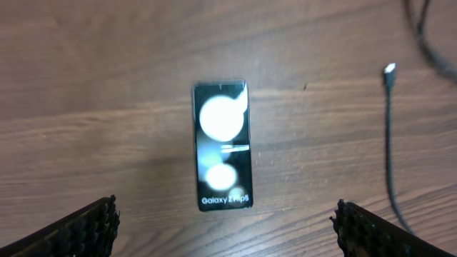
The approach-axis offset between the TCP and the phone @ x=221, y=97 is 21 cm.
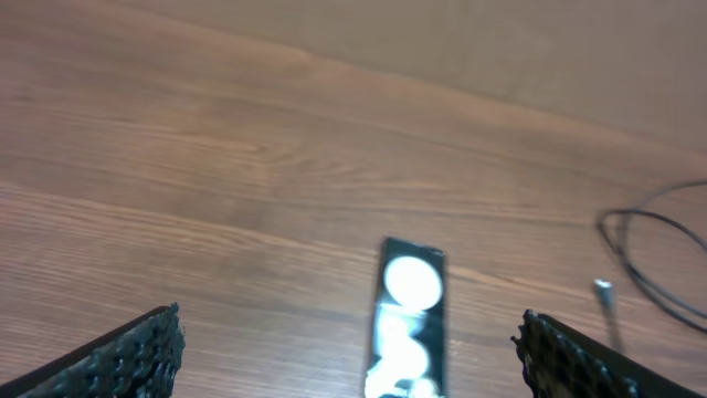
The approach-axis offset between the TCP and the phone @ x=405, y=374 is 14 cm.
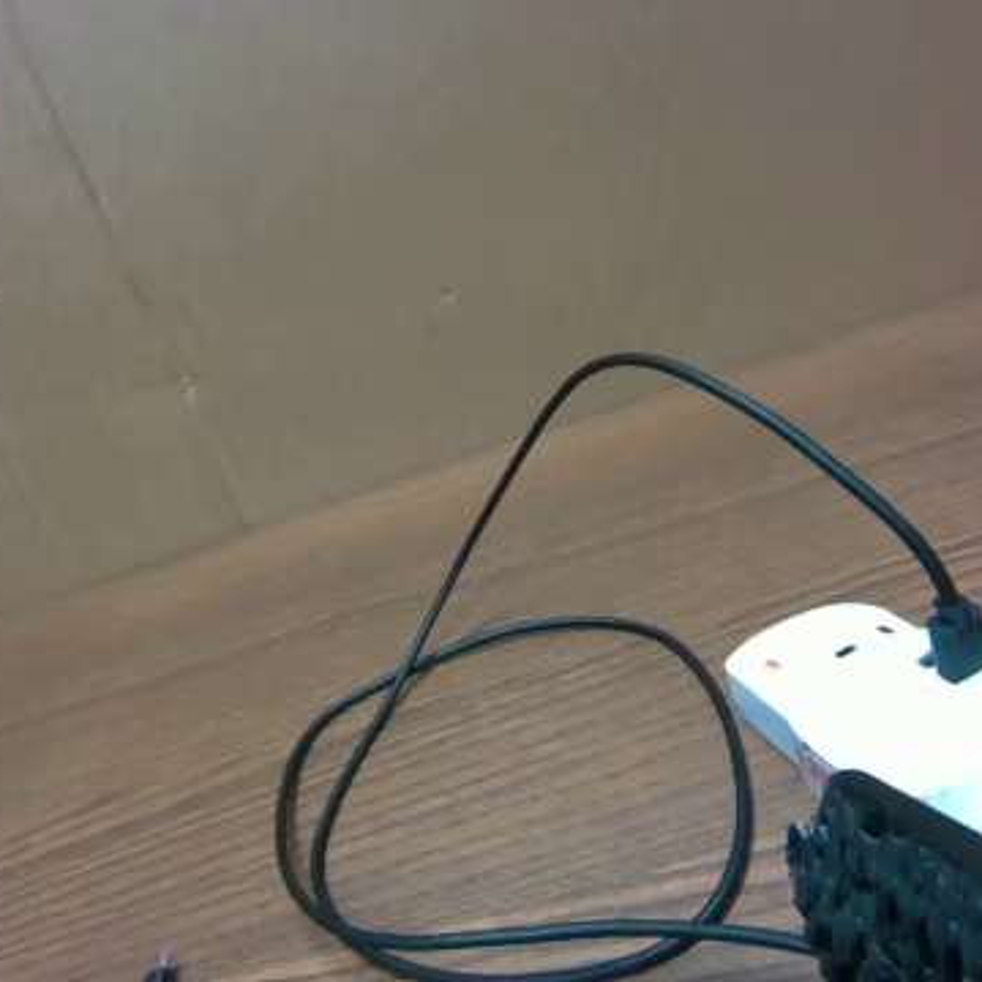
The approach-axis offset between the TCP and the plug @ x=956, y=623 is 13 cm.
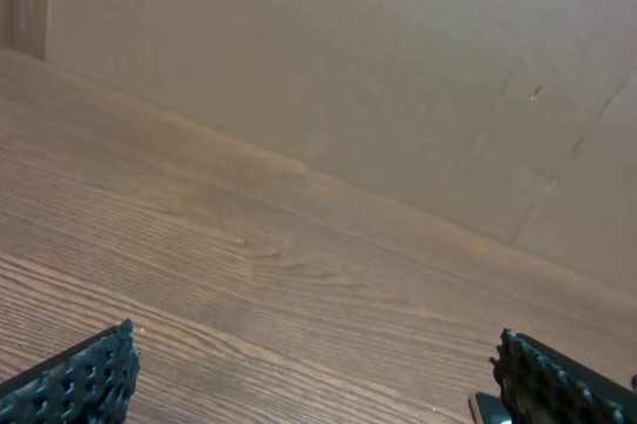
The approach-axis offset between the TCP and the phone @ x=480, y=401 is 15 cm.
